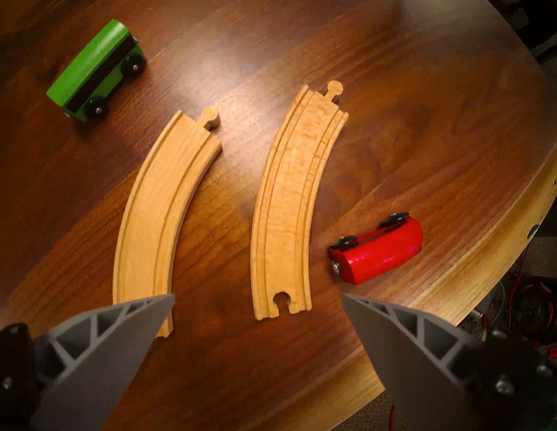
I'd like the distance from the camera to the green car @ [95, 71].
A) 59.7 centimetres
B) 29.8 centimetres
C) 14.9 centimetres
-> C
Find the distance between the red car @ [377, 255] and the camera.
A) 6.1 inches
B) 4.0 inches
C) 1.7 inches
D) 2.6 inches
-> A
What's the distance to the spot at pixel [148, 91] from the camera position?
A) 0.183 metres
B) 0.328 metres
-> A
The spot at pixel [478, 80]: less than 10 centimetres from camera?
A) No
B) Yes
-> A
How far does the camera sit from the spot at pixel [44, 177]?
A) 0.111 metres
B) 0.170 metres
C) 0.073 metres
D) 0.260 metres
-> B
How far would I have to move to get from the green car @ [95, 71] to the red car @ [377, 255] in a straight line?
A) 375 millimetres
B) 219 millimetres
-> B
